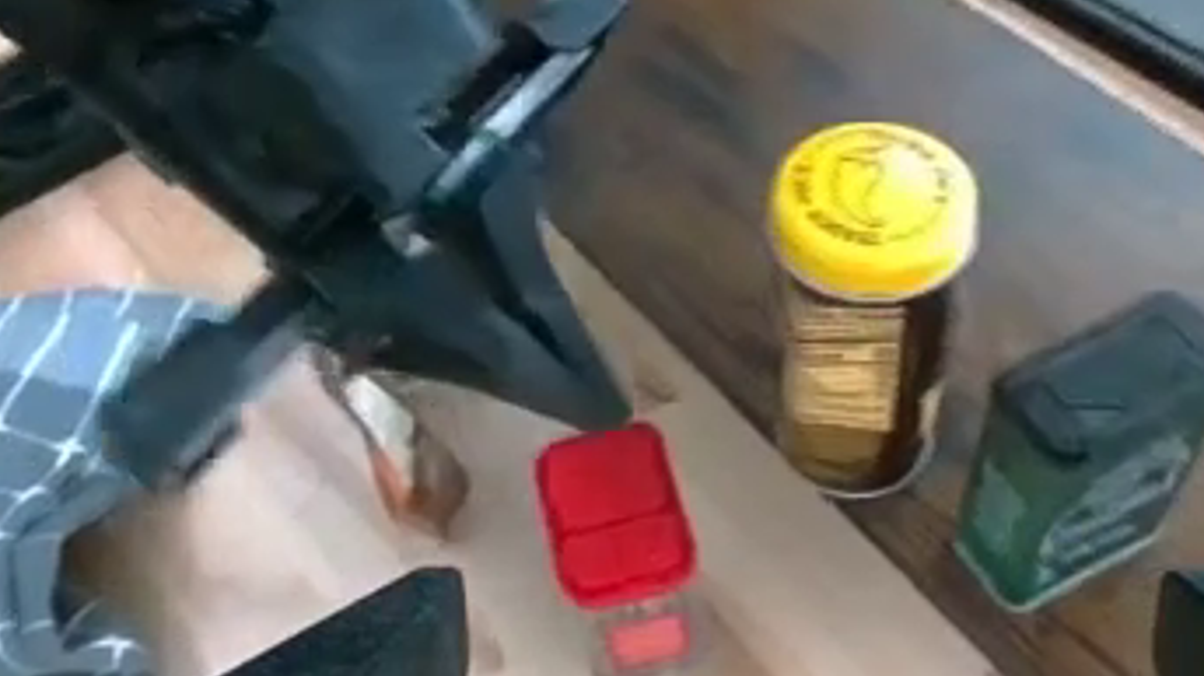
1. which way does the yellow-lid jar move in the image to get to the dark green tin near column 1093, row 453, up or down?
Down
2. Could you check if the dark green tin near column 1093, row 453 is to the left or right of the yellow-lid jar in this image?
Right
